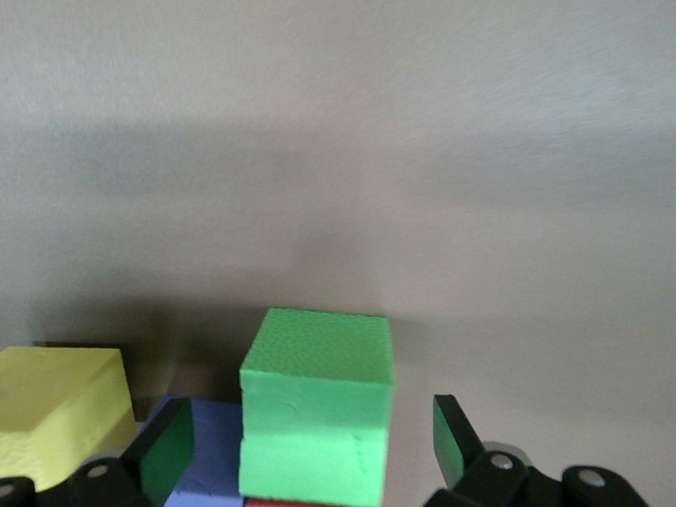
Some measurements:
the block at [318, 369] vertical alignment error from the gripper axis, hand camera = up by 0.017 m
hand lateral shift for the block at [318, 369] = right by 0.002 m
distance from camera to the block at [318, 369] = 0.155 m
